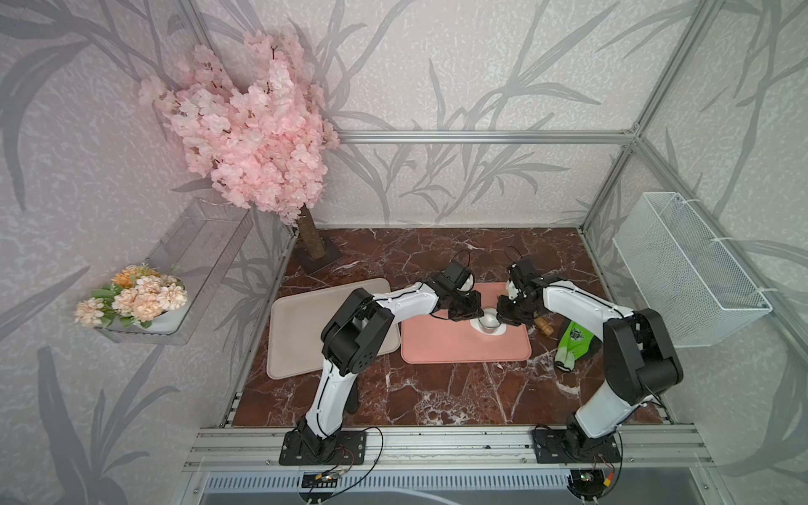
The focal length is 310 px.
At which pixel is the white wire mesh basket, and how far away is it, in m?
(704, 298), 0.609 m
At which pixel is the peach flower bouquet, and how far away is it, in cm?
(139, 295), 50.3 cm
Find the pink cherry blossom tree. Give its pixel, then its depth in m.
(265, 142), 0.700 m
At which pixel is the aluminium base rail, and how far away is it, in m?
(213, 448), 0.766 m
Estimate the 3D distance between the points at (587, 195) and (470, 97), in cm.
60.3
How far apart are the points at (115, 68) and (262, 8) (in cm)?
34.4
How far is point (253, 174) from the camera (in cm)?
68.8
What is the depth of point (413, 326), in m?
0.951
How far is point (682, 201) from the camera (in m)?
0.767
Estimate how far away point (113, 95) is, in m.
0.565
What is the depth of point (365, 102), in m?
0.904
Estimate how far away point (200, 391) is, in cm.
78.9
